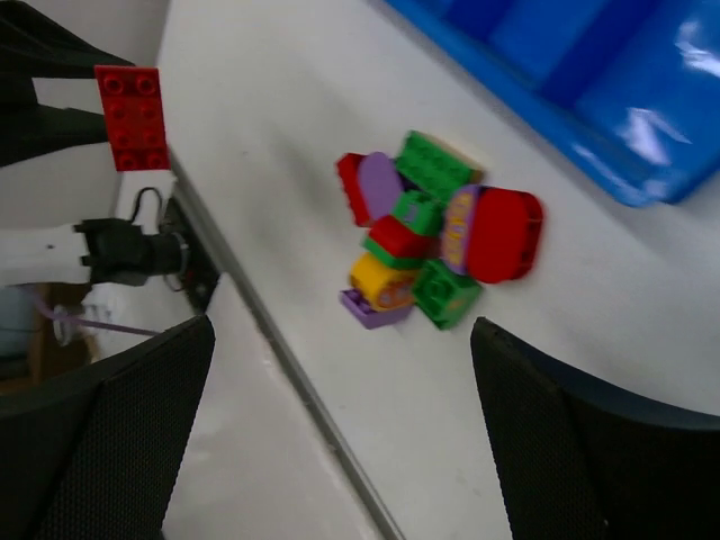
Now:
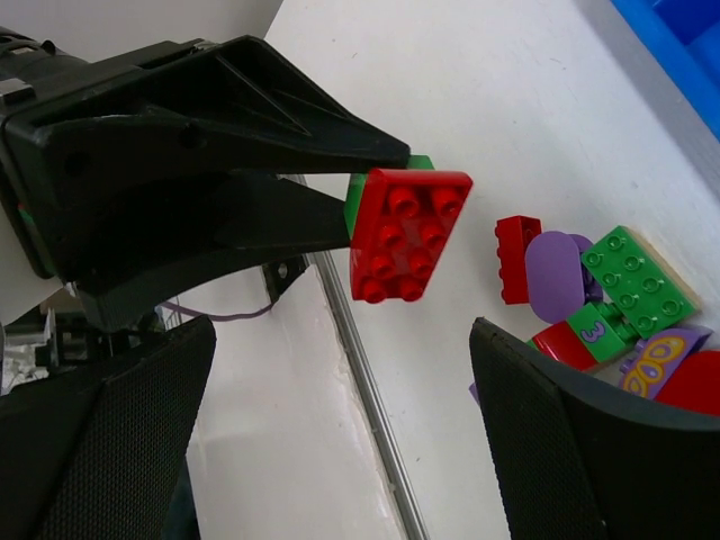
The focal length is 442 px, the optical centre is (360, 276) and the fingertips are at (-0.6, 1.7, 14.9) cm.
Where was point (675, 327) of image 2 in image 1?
[463, 187]
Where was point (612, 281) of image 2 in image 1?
[415, 172]
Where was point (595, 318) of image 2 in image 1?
[409, 203]
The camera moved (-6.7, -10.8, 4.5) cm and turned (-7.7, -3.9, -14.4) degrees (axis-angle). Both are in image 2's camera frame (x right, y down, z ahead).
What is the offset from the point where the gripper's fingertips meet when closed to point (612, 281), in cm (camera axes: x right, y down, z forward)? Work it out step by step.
In image 1: (415, 172)
Lens distortion: small
Corrected for the turn = (415, 172) rotated by (7.7, 3.9, 14.4) degrees = (482, 128)
Parallax in y = 128 − 281 = -153 px
Pixels from centre = 128 − 276 = -148 px
Depth = (focal length × move down − pixels from centre × move ahead) / parallax = (442 × (-10.8) − (-148) × 4.5) / (-153) = (-4773.6 − (-666)) / (-153) = -4107.6 / (-153) = 26.8 cm
Right of the camera ≈ 15.5 cm
Down from the camera ≈ 0.3 cm
From the fingertips = (right, down, depth) − fingertips = (15.5, 0.3, 26.8) − (-0.6, 1.7, 14.9) = (16.1, -1.4, 11.9) cm
If I closed now, would that point be between the fingertips? no
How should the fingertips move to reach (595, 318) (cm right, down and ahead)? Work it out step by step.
In image 1: (409, 203)
Lens distortion: small
Corrected for the turn = (409, 203) rotated by (7.7, 3.9, 14.4) degrees = (466, 159)
Parallax in y = 159 − 318 = -159 px
Pixels from centre = 159 − 276 = -117 px
Depth = (focal length × move down − pixels from centre × move ahead) / parallax = (442 × (-10.8) − (-117) × 4.5) / (-159) = (-4773.6 − (-526.5)) / (-159) = -4247.1 / (-159) = 26.7 cm
Right of the camera ≈ 14.4 cm
Down from the camera ≈ 2.6 cm
From the fingertips = (right, down, depth) − fingertips = (14.4, 2.6, 26.7) − (-0.6, 1.7, 14.9) = (15.0, 0.9, 11.8) cm
If I closed now, would that point be between the fingertips? no
